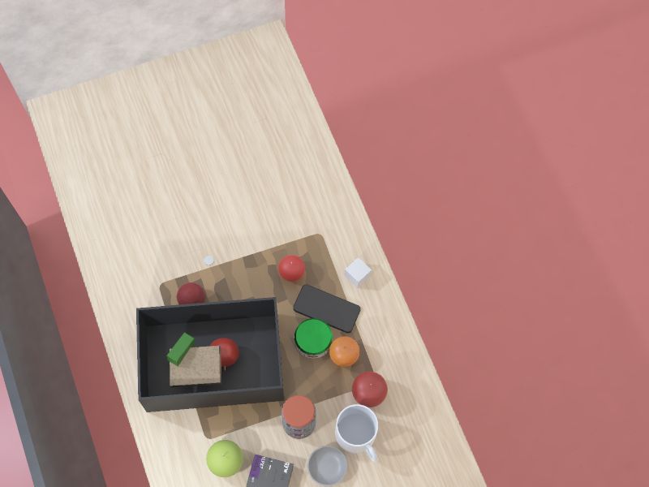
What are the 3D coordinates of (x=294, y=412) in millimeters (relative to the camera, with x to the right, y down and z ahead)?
(-61, 348, 2099)

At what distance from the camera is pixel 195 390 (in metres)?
2.237

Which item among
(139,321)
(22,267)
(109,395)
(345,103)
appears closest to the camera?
(139,321)

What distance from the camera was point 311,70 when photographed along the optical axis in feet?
10.975

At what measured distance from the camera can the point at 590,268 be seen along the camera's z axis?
3.106 meters

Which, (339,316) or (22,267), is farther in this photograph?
(22,267)

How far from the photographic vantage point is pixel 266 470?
84.69 inches

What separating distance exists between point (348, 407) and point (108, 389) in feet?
3.437

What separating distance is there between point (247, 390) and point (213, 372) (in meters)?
0.094

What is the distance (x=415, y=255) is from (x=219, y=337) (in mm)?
992

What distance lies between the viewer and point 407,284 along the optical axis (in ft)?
10.098

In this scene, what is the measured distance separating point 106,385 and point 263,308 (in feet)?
2.966

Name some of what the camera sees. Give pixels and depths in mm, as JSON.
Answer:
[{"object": "ball", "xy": [191, 294], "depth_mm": 2255}, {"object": "bowl", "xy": [327, 466], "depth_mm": 2181}]

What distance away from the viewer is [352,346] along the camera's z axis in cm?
222.3

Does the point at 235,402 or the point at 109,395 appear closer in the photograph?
the point at 235,402

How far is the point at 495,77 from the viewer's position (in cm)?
334.6

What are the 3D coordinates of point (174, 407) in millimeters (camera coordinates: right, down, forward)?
(-325, 355, 2204)

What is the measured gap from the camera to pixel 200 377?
2.168m
